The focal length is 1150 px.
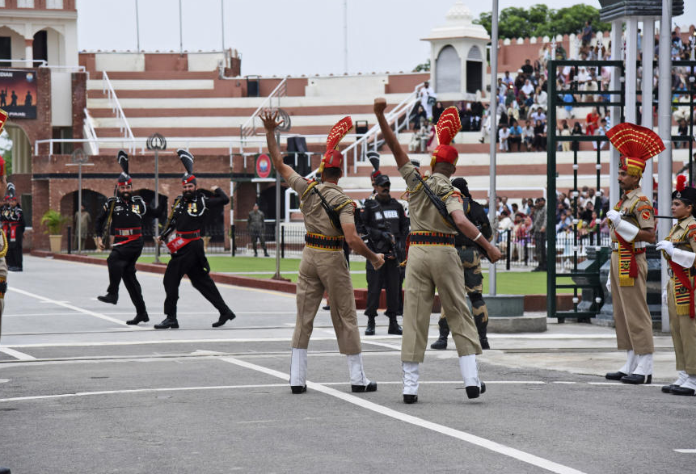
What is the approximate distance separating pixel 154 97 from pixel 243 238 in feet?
57.6

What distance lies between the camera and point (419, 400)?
9.39 meters

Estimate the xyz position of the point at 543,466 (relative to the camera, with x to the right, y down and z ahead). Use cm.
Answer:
(118, 139, 695)

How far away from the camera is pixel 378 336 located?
48.2 feet

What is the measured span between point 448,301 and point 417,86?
4209cm

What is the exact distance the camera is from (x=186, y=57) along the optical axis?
63.8m

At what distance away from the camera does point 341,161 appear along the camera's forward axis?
1006 centimetres

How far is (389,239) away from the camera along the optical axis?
15044 millimetres

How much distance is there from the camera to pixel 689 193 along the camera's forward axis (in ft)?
33.8

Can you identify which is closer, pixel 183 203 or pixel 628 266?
pixel 628 266

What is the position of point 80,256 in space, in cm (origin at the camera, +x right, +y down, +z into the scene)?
(-902, 65, 3863)

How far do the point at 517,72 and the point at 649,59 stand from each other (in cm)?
3565

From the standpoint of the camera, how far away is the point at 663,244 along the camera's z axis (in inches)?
403

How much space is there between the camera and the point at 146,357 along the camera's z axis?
12433mm

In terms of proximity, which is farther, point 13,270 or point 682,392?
point 13,270

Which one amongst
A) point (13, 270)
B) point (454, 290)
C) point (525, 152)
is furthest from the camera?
point (525, 152)

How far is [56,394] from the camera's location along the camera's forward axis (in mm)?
9790

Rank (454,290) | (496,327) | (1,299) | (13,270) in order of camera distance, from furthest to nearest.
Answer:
1. (13,270)
2. (496,327)
3. (454,290)
4. (1,299)

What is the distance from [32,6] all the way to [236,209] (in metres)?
16.8

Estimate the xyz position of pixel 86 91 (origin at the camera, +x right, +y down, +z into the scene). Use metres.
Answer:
(-12.60, -7.02, 55.23)

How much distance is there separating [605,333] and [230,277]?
11710 mm

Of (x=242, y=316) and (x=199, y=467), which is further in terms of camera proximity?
(x=242, y=316)

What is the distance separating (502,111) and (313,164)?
25.4 ft
